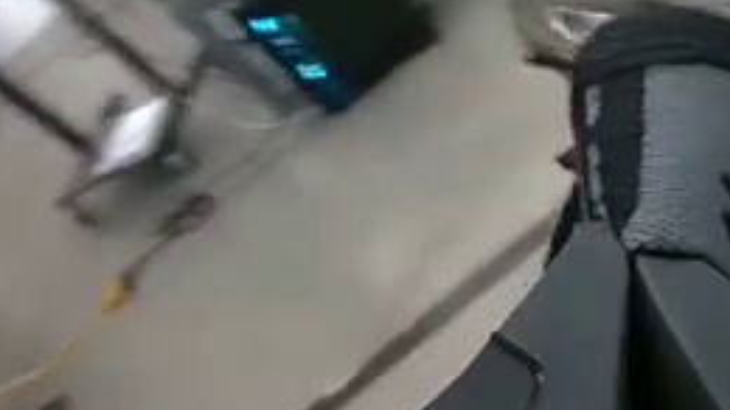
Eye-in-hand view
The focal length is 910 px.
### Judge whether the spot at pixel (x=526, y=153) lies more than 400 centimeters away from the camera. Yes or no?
No

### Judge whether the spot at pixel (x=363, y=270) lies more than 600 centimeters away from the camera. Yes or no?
No

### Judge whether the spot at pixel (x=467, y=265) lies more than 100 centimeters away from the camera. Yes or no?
Yes

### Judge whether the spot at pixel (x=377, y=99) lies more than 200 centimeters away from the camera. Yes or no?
Yes

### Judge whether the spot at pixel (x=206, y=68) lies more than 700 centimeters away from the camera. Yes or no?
No

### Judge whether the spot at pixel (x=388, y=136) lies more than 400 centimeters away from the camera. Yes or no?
No

